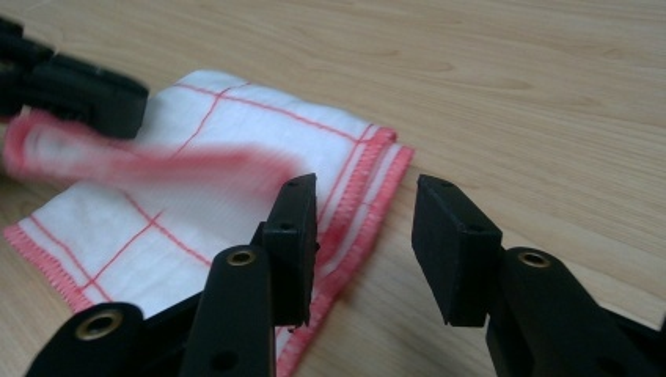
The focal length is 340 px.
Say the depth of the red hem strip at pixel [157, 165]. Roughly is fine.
16 centimeters

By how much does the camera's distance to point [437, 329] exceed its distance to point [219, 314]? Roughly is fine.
7 centimeters

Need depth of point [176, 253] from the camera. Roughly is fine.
16 centimeters

